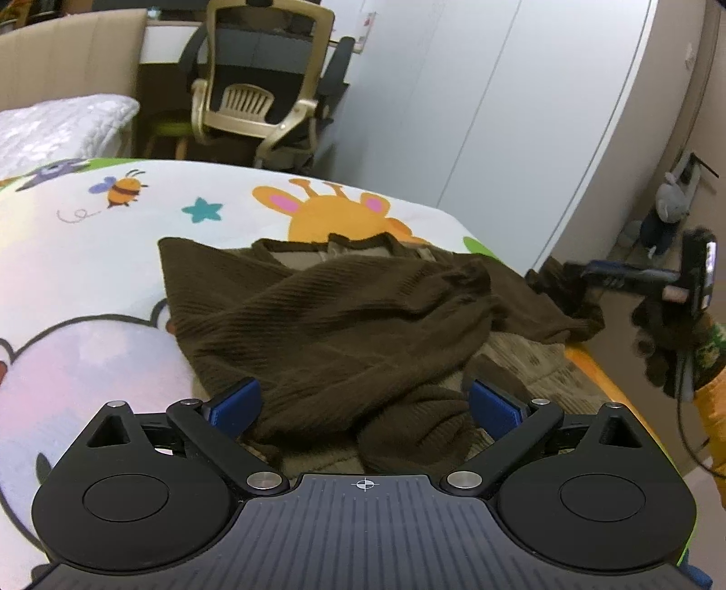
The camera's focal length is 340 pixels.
Q: How far does the camera sit from the spot at (344, 51)? A rough figure will do. Tell me briefly.
A: It's 85 cm away.
Q: Let me know how far beyond the spot at (499, 509) the cartoon-print bed cover at pixel (90, 254) sits along the viewing direction. A rough figure will do. Tell me briefly.
A: By about 16 cm.
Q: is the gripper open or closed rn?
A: The gripper is open.
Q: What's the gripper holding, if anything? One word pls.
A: Nothing
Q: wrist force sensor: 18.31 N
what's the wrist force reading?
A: The wrist force reads 18.31 N.
Q: I'd like to know the distance between the spot at (284, 79) and the cartoon-print bed cover at pixel (90, 254). A rough figure will do. Tell me briefly.
A: Approximately 106 cm.
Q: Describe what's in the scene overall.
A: A dark brown ribbed garment lies bunched up on a white surface printed with colorful cartoon animals. Behind it are an office chair with a mesh back and pale panels. At the right, a gloved hand or similar dark shape is next to a black device with a cable.
Q: The brown sweater at pixel (327, 327) or the spot at (352, 11), which one's closer? Tell me briefly.
A: I'd say the brown sweater at pixel (327, 327).
